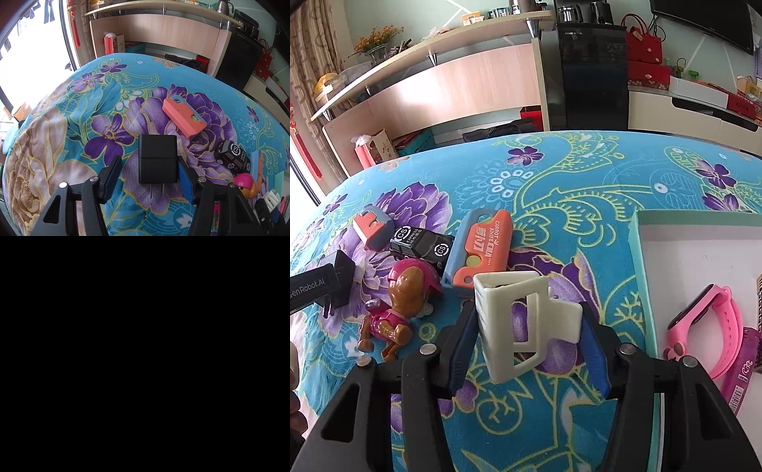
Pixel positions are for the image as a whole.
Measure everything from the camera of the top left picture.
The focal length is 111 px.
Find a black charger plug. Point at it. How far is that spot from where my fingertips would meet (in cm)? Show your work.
Where the fingertips would meet: pixel (146, 156), depth ≈ 13.1 cm
Black charger plug: pixel (157, 161), depth ≈ 10.3 cm
Forward = object depth - fingertip depth = 10.3 - 13.1 = -2.8 cm
Right of the fingertips ≈ 1.0 cm
Down from the fingertips ≈ -0.2 cm
Distance = √(forward² + right² + down²) = √((-2.8)² + 1.0² + (-0.2)²) = 3.0 cm
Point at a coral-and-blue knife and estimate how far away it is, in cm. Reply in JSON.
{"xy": [184, 118], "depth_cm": 14.2}
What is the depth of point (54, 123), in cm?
13.2
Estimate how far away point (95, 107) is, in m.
0.16
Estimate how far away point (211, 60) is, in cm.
84.9
